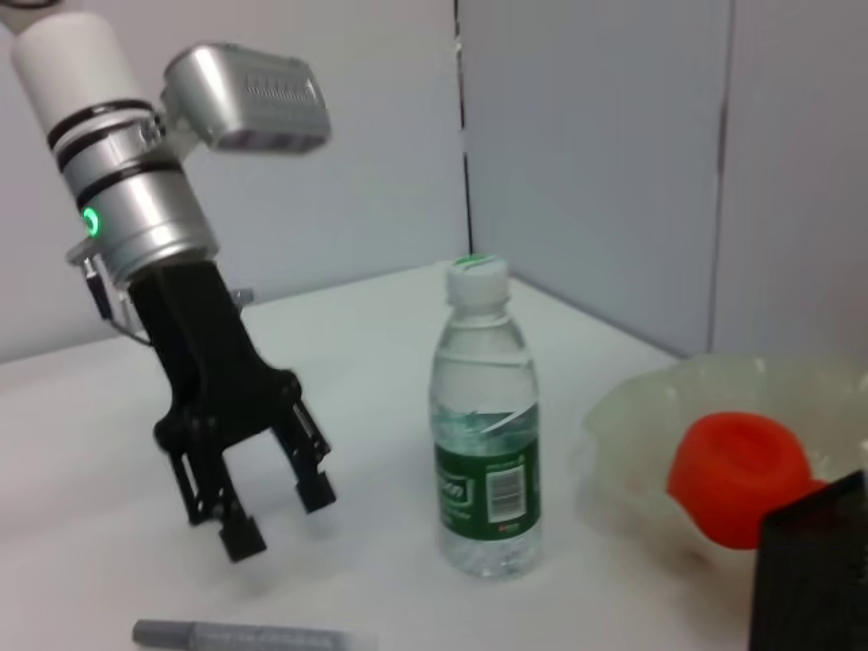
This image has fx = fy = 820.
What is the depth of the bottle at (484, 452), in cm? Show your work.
Physical size ≈ 18.2 cm
Edges: (480, 255), (487, 576)
Size in the image = √((487 - 480)² + (576 - 255)²) = 321 px
Distance from the camera = focal length · physical size / size in the image = 820 · 18.2 / 321 = 46.5 cm
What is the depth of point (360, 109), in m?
0.898
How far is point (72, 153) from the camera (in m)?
0.412
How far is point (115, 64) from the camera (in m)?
0.423
